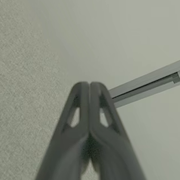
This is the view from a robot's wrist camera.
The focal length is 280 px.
[request] distance from camera to point x=110, y=12 (m)?
[reply] around 0.691 metres
[request] farther from camera: point x=24, y=82 or point x=132, y=3?
[reply] point x=132, y=3
[request] how far apart point x=17, y=8 and point x=158, y=44
Answer in m.
[reply] around 0.440 metres
[request] How far into the scene is point x=17, y=8, counting from the camera (m)?
[reply] around 0.361 metres
[request] please estimate depth for point x=158, y=44
Answer in m.
[reply] around 0.707 metres
[request] quick q: point x=174, y=147 farther from cam than point x=126, y=44? Return a boolean.
[reply] true
